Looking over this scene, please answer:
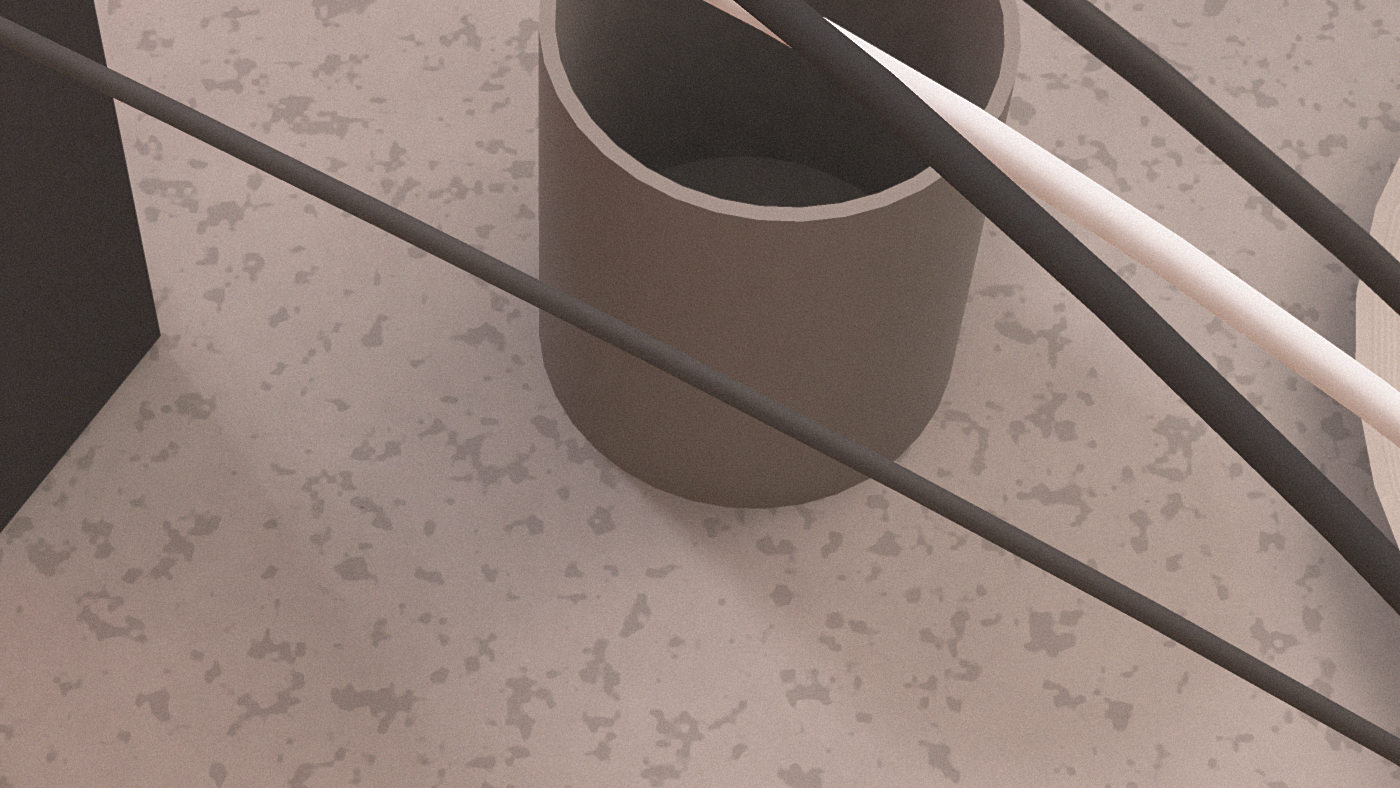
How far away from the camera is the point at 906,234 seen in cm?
56.2

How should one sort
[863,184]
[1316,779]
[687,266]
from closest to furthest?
[687,266] → [1316,779] → [863,184]

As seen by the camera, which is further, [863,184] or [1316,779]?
[863,184]

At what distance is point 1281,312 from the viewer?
37.1 centimetres

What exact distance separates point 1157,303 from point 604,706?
0.154 meters

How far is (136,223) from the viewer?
61.3 cm

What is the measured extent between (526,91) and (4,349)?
0.151 meters

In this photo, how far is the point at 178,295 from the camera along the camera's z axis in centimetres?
65.8

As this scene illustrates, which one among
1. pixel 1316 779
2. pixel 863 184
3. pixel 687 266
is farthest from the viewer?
pixel 863 184

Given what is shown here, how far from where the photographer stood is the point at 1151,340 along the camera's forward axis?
31.1 cm

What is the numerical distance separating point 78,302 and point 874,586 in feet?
0.557

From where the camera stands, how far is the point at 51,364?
609 millimetres

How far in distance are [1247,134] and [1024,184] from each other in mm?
37

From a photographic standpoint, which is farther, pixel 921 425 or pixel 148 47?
pixel 148 47

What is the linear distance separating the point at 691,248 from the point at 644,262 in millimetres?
15

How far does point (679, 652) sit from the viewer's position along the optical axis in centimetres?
62.0

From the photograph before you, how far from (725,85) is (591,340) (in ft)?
0.250

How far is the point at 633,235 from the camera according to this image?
0.566 meters

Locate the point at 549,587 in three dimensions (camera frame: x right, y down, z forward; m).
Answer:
(-0.031, 0.039, 0.626)

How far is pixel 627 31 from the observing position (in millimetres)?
623

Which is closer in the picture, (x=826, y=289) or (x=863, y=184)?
(x=826, y=289)

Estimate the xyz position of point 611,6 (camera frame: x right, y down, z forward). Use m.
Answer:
(-0.018, -0.077, 0.610)

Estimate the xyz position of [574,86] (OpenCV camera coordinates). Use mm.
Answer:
(-25, -61, 615)
